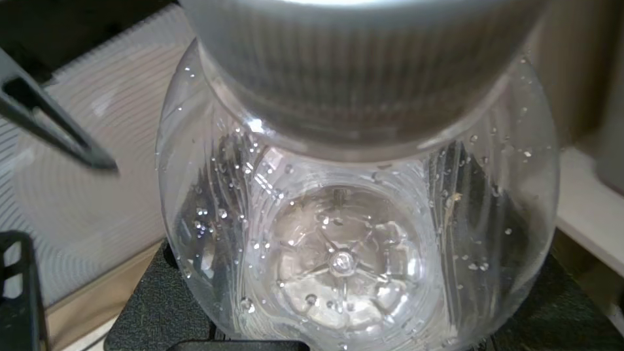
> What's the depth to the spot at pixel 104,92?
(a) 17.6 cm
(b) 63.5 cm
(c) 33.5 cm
(b)
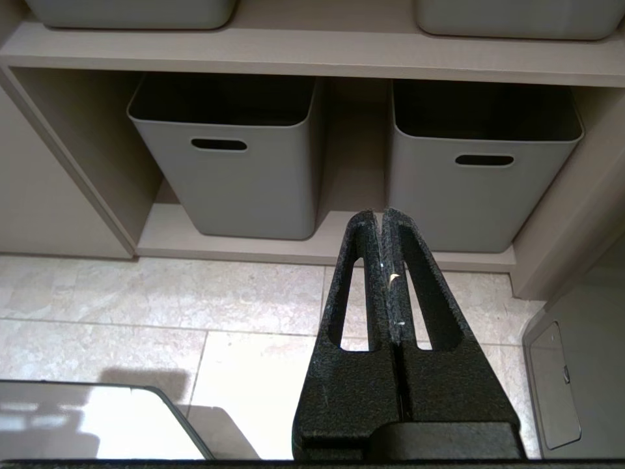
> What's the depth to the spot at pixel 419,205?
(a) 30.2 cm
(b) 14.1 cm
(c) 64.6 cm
(c)
